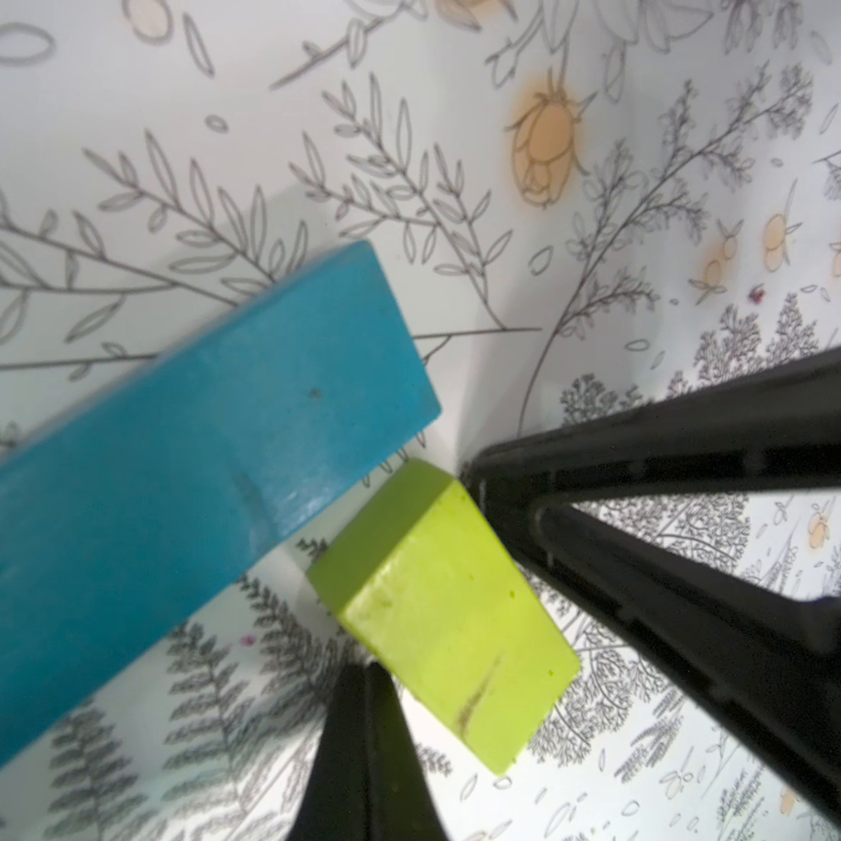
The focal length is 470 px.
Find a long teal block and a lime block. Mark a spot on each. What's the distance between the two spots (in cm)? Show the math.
Long teal block: at (85, 523), depth ≈ 5.7 cm
Lime block: at (440, 619), depth ≈ 8.3 cm
Offset across the image ≈ 5.2 cm
Depth offset = 8.3 - 5.7 = 2.6 cm
Straight-line distance = √(offset across the image² + depth offset²) = √(5.2² + 2.6²) = 5.8 cm
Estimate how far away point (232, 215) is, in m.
0.07
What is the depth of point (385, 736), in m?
0.07
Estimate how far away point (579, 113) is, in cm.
9.7
